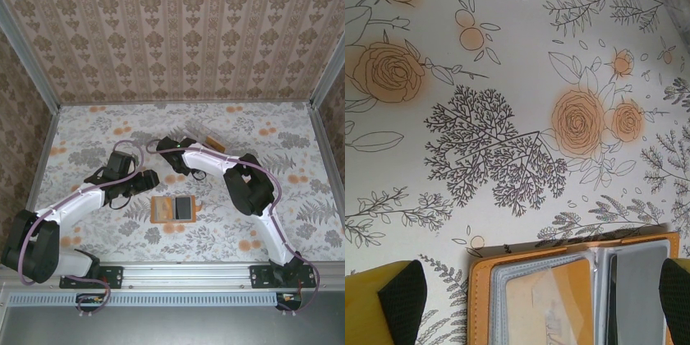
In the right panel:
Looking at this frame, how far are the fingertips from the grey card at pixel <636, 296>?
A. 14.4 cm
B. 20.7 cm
A. 14.4 cm
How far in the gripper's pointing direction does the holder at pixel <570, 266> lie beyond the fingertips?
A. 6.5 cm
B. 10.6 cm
A. 6.5 cm
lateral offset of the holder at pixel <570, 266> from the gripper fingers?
1.7 cm to the right
